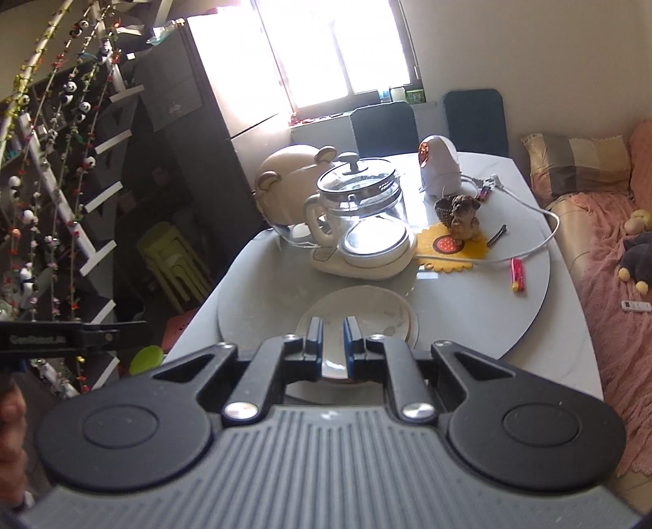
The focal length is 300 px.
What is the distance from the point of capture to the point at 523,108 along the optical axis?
129.7cm

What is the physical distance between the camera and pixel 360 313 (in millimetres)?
501

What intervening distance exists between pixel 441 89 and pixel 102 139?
200.6 centimetres

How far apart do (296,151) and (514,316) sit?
2.002 feet

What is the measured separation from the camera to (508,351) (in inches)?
15.29

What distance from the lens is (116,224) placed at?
70.35 inches

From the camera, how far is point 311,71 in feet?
5.666

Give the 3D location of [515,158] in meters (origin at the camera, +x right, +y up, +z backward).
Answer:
(1.082, 0.551, -1.484)

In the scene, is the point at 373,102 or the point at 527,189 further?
the point at 373,102

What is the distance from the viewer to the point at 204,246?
83.63 inches

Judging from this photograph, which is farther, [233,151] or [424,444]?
[233,151]

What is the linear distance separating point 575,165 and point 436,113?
840 mm

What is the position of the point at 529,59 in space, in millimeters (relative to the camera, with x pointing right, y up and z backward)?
(1063, 1036, -1116)

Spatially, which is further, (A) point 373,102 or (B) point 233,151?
(A) point 373,102

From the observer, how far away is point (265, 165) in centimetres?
73.9

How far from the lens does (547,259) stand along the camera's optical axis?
493 millimetres

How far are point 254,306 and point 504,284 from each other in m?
0.511
